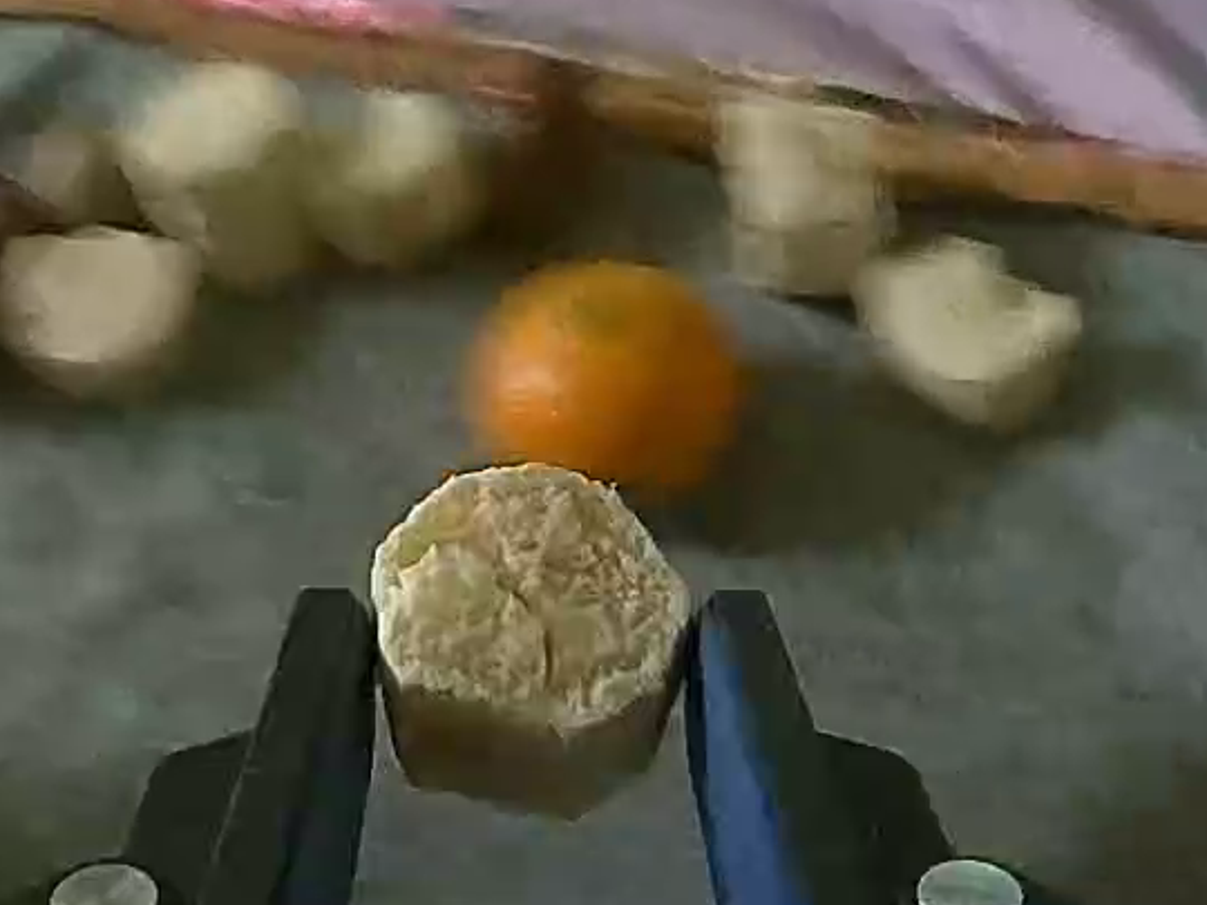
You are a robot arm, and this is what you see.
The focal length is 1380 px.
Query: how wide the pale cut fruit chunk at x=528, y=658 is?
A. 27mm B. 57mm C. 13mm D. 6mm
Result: A.
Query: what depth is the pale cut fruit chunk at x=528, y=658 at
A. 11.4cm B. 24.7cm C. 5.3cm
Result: A.
